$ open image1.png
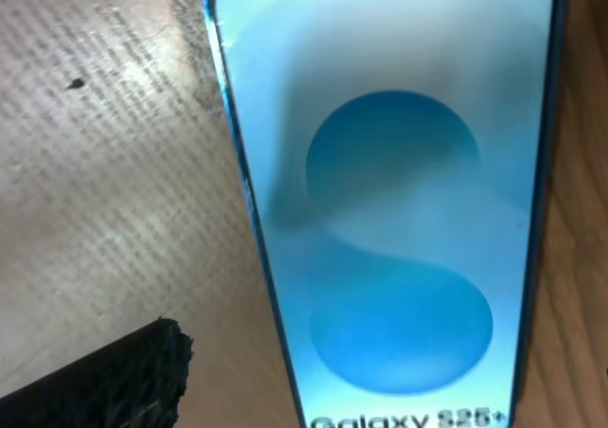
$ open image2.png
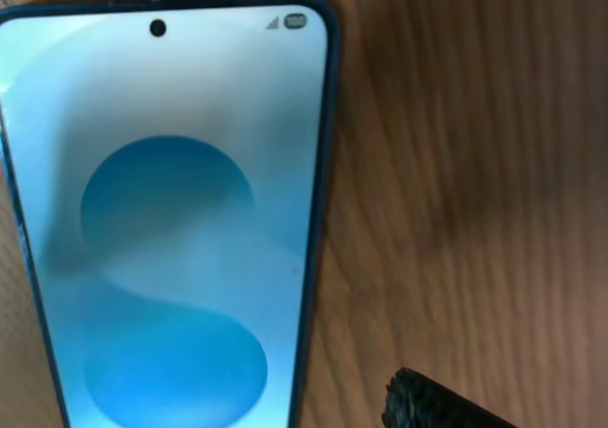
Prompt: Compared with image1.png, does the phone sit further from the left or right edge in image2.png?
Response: Right

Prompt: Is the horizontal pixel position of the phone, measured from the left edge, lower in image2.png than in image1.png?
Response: Yes

